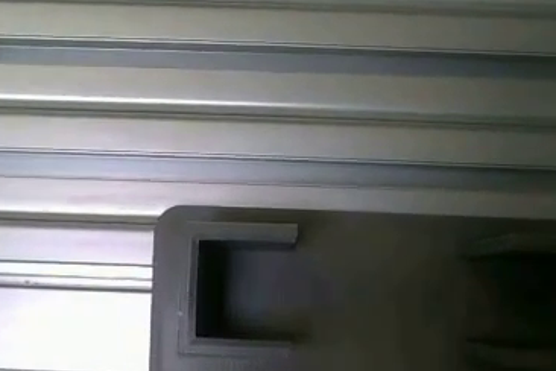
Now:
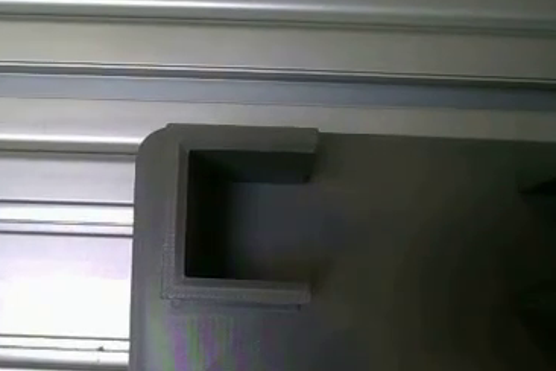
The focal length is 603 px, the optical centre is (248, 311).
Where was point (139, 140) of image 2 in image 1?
[157, 213]
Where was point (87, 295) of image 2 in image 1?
[114, 339]
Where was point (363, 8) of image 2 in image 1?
[340, 106]
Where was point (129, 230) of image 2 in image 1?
[149, 285]
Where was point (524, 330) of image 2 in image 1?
[469, 370]
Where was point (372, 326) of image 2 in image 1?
[345, 366]
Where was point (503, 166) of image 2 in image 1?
[452, 237]
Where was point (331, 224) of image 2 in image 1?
[313, 284]
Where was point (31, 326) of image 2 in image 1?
[68, 364]
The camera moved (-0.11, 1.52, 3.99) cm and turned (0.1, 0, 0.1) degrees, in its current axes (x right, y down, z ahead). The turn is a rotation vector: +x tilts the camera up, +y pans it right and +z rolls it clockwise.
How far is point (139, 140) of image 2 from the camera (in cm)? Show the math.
Match in image 1: (157, 213)
Lens distortion: small
With the camera's turn undone = (157, 213) rotated by (-0.1, 0, -0.1) degrees = (157, 214)
Parallax in y = 214 - 140 = 74 px
Pixels from centre = 214 - 311 = -97 px
Depth = (focal length * move down - pixels from centre * move ahead) / parallax = (603 * 1.52 - (-97) * 3.99) / 74 = (916.56 - (-387.03)) / 74 = 1303.59 / 74 = 17.6 cm
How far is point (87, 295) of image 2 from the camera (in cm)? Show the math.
Match in image 1: (114, 339)
Lens distortion: small
With the camera's turn undone = (114, 339) rotated by (-0.1, 0, -0.1) degrees = (114, 340)
Parallax in y = 340 - 295 = 45 px
Pixels from centre = 340 - 311 = 29 px
Depth = (focal length * move down - pixels from centre * move ahead) / parallax = (603 * 1.52 - 29 * 3.99) / 45 = (916.56 - 115.71) / 45 = 800.85 / 45 = 17.8 cm
